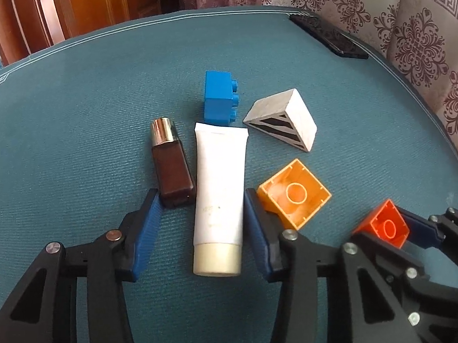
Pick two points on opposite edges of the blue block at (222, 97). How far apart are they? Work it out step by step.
Physical size ≈ 2.4 cm
Edges: (204, 97), (239, 98)
Size in the image = √((239 - 204)² + (98 - 97)²) = 35 px
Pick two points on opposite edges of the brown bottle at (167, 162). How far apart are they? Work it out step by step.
Physical size ≈ 1.8 cm
Edges: (155, 165), (185, 159)
Size in the image = √((185 - 155)² + (165 - 159)²) = 31 px
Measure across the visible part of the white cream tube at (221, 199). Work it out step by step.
Physical size ≈ 2.4 cm
Edges: (196, 199), (242, 200)
Size in the image = √((242 - 196)² + (200 - 199)²) = 46 px
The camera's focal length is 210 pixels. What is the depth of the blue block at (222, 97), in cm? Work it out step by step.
Depth = focal length · physical size / size in the image = 210 · 2.4 / 35 = 14.4 cm
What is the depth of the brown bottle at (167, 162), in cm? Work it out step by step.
Depth = focal length · physical size / size in the image = 210 · 1.8 / 31 = 12.2 cm
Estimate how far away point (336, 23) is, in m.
0.352
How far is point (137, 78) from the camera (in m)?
0.211
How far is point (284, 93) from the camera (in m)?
0.149
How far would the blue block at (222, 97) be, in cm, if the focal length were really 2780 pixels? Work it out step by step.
Depth = focal length · physical size / size in the image = 2780 · 2.4 / 35 = 190.6 cm
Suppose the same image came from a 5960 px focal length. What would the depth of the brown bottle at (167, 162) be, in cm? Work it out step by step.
Depth = focal length · physical size / size in the image = 5960 · 1.8 / 31 = 346.1 cm
